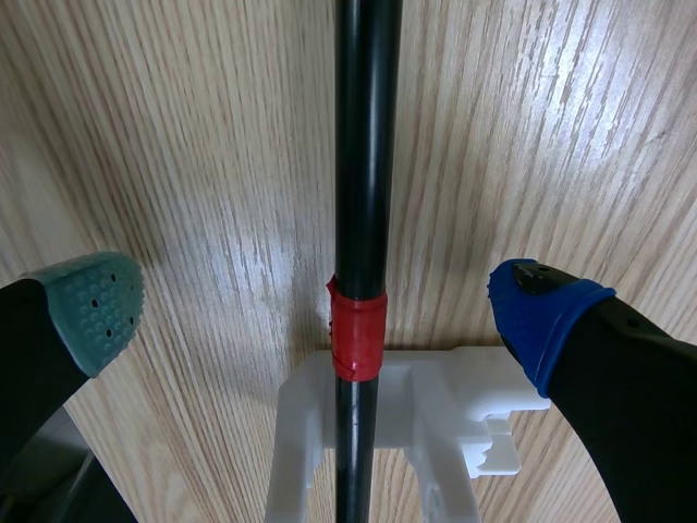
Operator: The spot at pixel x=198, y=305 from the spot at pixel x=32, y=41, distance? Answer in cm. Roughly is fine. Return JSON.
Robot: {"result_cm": 8}
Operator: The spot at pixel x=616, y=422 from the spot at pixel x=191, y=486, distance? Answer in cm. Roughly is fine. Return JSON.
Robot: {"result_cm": 20}
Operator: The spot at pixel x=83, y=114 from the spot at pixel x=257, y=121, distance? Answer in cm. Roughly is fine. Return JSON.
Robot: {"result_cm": 4}
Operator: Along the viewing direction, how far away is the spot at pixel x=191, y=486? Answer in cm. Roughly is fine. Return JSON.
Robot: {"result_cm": 20}
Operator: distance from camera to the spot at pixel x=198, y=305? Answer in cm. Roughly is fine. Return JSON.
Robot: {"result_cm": 14}
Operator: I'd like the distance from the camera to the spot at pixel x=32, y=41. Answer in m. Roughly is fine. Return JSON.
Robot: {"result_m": 0.09}
